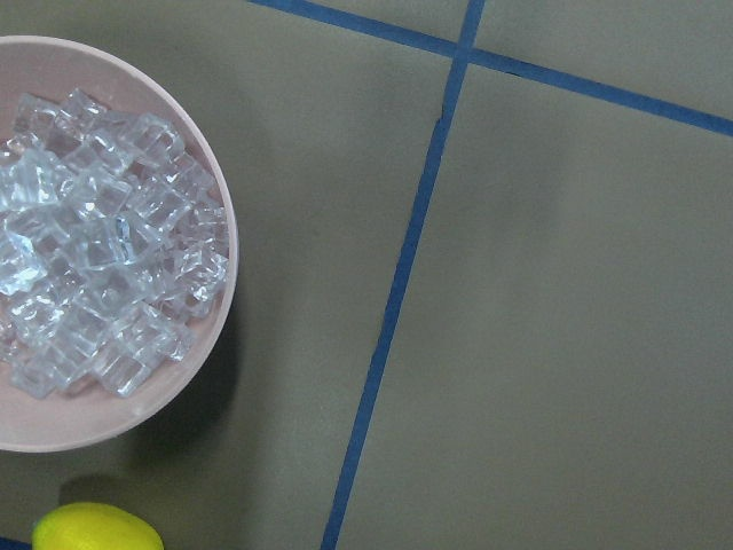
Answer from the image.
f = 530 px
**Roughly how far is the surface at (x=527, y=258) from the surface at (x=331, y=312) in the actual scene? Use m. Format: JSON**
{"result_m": 0.137}

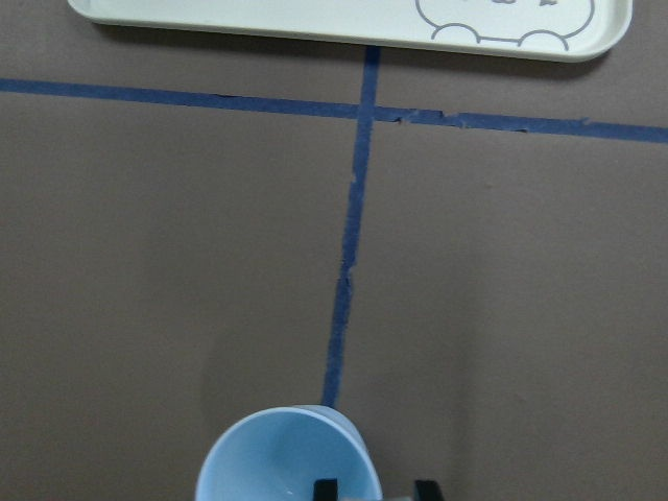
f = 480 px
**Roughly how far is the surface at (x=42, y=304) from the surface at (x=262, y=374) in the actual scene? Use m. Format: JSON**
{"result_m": 0.152}

